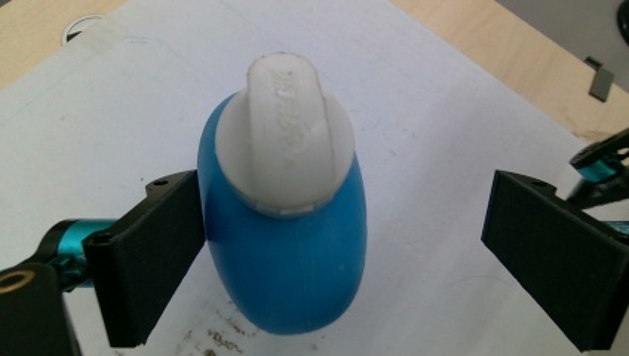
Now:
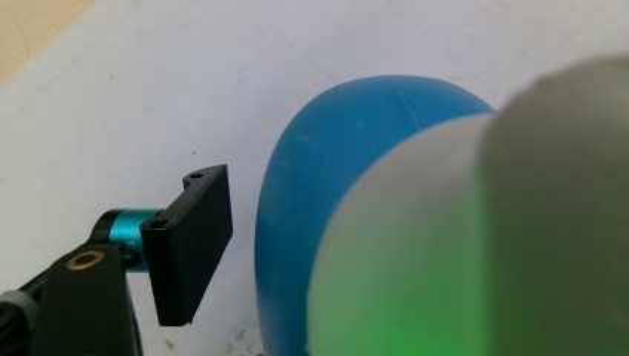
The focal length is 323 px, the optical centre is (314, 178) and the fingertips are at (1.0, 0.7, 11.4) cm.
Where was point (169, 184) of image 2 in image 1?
[118, 207]
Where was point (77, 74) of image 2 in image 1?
[29, 117]
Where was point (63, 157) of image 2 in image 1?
[12, 190]
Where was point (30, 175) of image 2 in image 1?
out of view
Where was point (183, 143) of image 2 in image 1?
[131, 171]
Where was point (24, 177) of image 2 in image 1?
out of view
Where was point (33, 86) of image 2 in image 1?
out of view
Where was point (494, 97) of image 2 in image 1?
[383, 124]
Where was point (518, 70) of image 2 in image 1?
[398, 104]
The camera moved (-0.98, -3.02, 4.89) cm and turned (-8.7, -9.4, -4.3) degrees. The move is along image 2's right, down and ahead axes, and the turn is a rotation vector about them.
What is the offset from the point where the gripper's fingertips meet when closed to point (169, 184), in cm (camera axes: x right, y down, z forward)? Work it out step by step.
Same point in image 1: (118, 207)
Lens distortion: small
Without the rotation = (118, 207) rotated by (8.7, 9.4, 4.3) degrees = (185, 146)
Shift in y = 146 − 184 = -38 px
Pixels from centre = 146 − 178 = -32 px
Depth = (focal length × move down − pixels from centre × move ahead) ÷ shift = (323 × (-3.02) − (-32) × 4.89) ÷ (-38) = (-975.46 − (-156.48)) ÷ (-38) = -818.98 ÷ (-38) = 21.6 cm
Right of the camera = (x − centre x) × depth ÷ focal length = (169 − 314) × 21.6 ÷ 323 = -9.7 cm
Down from the camera = (y − centre y) × depth ÷ focal length = (184 − 178) × 21.6 ÷ 323 = 0.4 cm
Offset = (right, down, depth) − fingertips = (-9.7, 0.4, 21.6) − (1.0, 0.7, 11.4) = (-10.7, -0.3, 10.2) cm
Between the fingers? no
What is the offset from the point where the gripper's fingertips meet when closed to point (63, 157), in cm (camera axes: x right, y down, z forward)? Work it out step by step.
Same point in image 1: (12, 190)
Lens distortion: small
Without the rotation = (12, 190) rotated by (8.7, 9.4, 4.3) degrees = (98, 124)
Shift in x = 98 − 63 = 35 px
Pixels from centre = 98 − 314 = -216 px
Depth = (focal length × move right − pixels from centre × move ahead) ÷ shift = (323 × (-0.98) − (-216) × 4.89) ÷ 35 = (-316.54 − (-1056.24)) ÷ 35 = 739.7 ÷ 35 = 21.1 cm
Right of the camera ≈ -16.6 cm
Down from the camera ≈ -1.3 cm
Offset = (right, down, depth) − fingertips = (-16.6, -1.3, 21.1) − (1.0, 0.7, 11.4) = (-17.6, -2.0, 9.7) cm
Between the fingers? no
